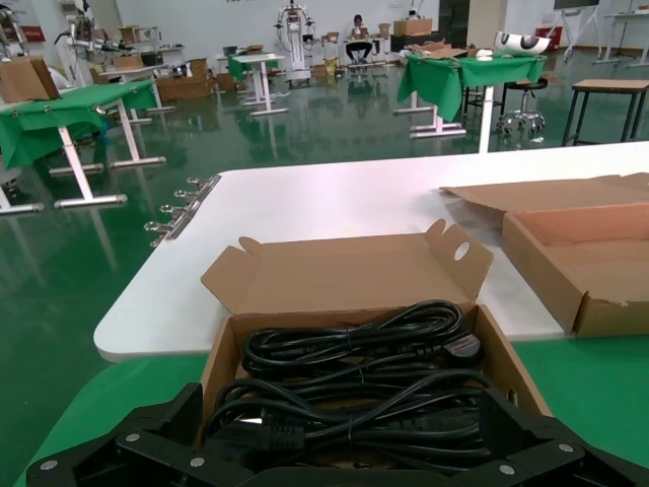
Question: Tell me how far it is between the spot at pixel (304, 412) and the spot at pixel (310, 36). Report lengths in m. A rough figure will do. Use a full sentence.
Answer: Measured point to point, the spot at pixel (304, 412) and the spot at pixel (310, 36) are 6.49 meters apart.

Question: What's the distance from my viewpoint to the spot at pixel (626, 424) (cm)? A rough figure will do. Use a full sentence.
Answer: In this image, the depth of the spot at pixel (626, 424) is roughly 29 centimeters.

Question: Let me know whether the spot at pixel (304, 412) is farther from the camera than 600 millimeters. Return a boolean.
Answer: false

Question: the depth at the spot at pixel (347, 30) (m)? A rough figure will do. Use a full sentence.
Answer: The z-distance from the camera to the spot at pixel (347, 30) is 5.99 meters.

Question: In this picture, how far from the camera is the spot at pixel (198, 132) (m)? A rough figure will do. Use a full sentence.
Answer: The spot at pixel (198, 132) lies at roughly 4.53 meters from the camera.

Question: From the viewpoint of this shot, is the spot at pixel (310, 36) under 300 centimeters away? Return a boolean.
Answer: false

